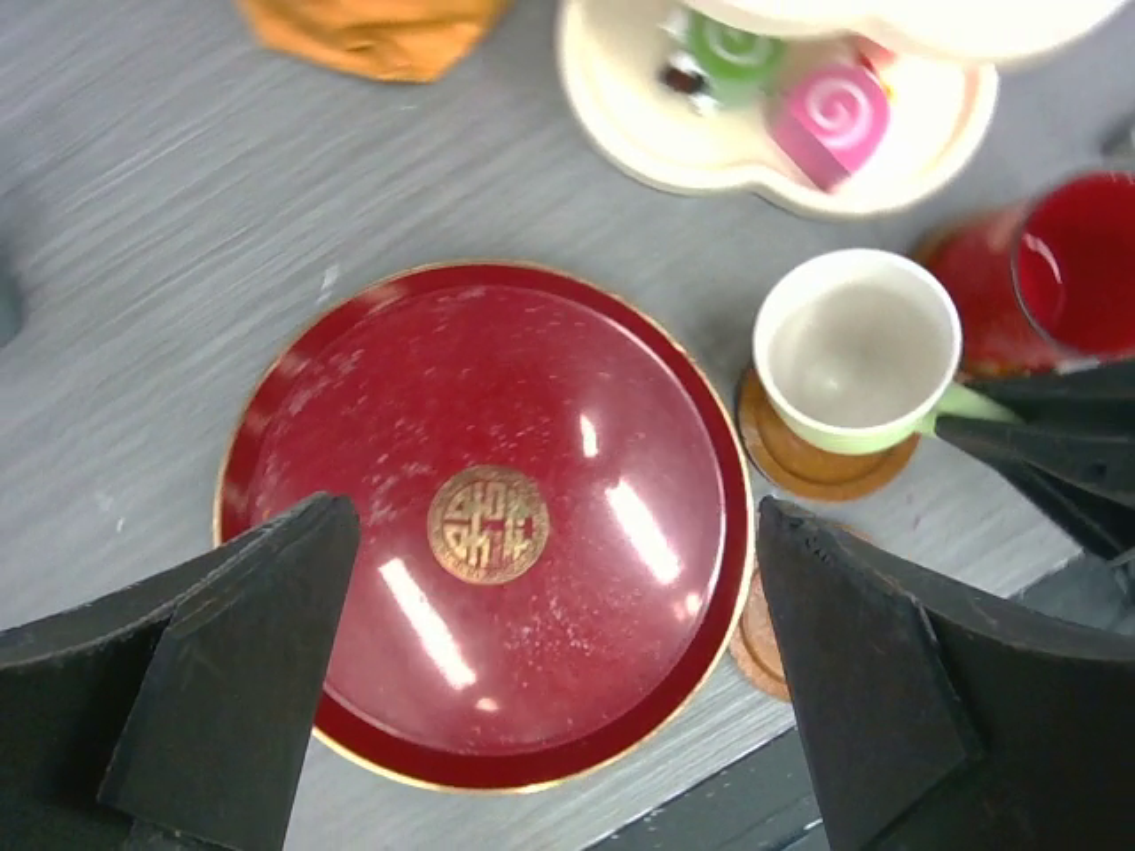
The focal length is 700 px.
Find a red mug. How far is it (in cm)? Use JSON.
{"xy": [1038, 273], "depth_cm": 40.2}
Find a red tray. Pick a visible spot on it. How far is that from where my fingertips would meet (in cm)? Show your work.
Where the fingertips would meet: at (553, 514), depth ≈ 14.9 cm
Red tray: at (534, 452), depth ≈ 41.0 cm
Ahead = object depth - fingertip depth = 41.0 - 14.9 = 26.1 cm
Right of the fingertips ≈ -1.7 cm
Down from the fingertips ≈ -0.4 cm
Distance = sqrt(ahead^2 + right^2 + down^2) = sqrt(26.1^2 + (-1.7)^2 + (-0.4)^2) = 26.2 cm
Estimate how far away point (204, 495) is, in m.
0.412
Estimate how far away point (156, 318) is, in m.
0.408
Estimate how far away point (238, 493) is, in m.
0.398
